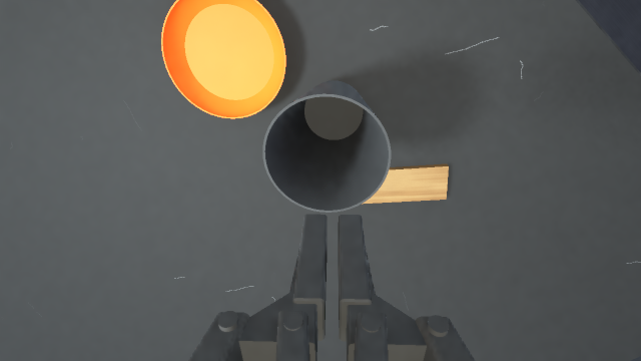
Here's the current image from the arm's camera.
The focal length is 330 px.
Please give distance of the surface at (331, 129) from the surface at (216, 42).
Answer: 4 inches
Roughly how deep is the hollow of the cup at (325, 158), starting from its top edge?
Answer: 4 inches
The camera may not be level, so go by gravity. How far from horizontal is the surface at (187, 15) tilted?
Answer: 43°
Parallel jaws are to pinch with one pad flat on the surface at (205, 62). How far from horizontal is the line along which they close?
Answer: 90°
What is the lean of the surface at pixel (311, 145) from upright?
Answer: 7°
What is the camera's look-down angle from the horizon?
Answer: 62°
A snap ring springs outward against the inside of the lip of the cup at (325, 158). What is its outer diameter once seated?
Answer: 3 inches
